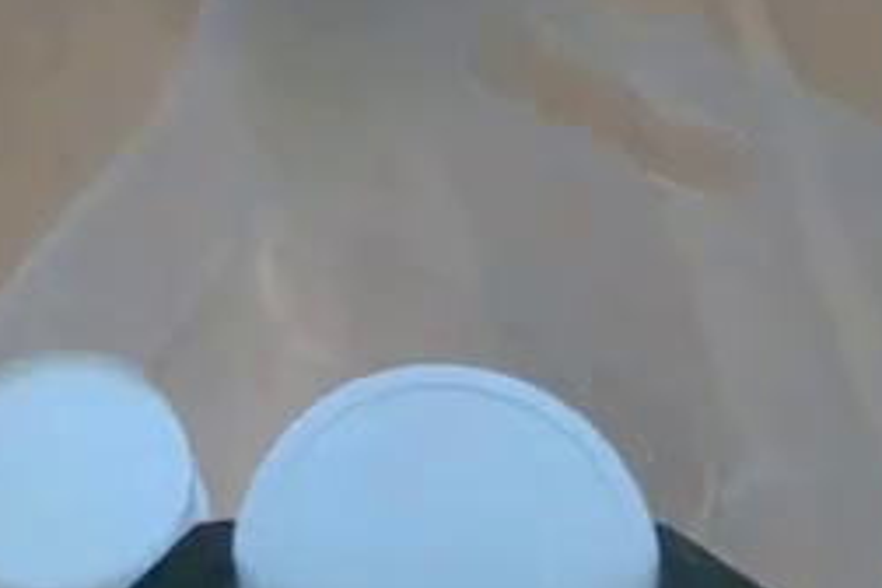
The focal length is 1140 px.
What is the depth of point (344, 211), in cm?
26.6
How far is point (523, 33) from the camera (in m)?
0.29
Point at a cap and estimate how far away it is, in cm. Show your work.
Pixel: (446, 558)
Edges: (239, 570), (656, 570)
Apparent size = 656 - 239 = 417 px
True size: about 3.6 cm
Distance = focal length * true size / apparent size = 1140 * 3.6 / 417 = 9.8 cm
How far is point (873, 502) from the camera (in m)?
0.25
